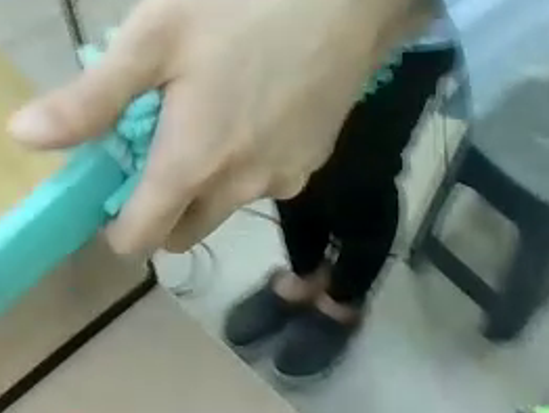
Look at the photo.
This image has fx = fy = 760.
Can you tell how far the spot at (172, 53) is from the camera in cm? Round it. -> Approximately 25 cm.
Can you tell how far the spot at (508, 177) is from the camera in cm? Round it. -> Approximately 127 cm.
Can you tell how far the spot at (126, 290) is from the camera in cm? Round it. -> Approximately 61 cm.
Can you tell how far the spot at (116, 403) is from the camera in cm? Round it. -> Approximately 56 cm.
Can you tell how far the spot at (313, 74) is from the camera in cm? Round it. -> Approximately 26 cm.
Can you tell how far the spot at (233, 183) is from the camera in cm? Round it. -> Approximately 28 cm.
